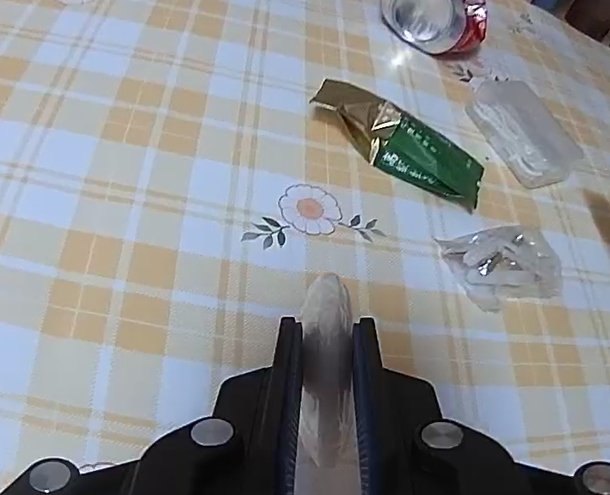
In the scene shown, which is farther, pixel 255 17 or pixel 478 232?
pixel 255 17

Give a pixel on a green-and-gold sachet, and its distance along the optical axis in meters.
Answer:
(399, 145), 0.285 meters

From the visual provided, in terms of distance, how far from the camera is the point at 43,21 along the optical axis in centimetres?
27.4

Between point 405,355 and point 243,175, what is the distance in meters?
0.115

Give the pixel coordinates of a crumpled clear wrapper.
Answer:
[501, 263]

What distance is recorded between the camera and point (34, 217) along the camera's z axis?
0.207 meters

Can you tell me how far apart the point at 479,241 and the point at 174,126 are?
0.570 ft

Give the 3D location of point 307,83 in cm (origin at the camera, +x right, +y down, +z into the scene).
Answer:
(0.1, -9.9, 31.2)

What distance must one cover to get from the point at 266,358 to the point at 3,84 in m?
0.196

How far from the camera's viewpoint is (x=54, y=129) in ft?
0.770

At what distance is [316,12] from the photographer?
0.365 meters

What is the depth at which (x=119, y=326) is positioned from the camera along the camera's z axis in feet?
0.639

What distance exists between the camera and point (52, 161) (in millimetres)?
224

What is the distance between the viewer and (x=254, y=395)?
9.2 cm

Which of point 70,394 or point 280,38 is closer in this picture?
point 70,394

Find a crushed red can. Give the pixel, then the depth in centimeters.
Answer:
[434,14], 34.7 centimeters

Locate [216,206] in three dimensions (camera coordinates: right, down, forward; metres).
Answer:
(-0.041, -0.018, 0.241)

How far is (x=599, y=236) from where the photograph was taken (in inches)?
12.64

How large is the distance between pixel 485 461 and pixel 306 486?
12.9 centimetres

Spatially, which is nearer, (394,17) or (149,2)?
(149,2)
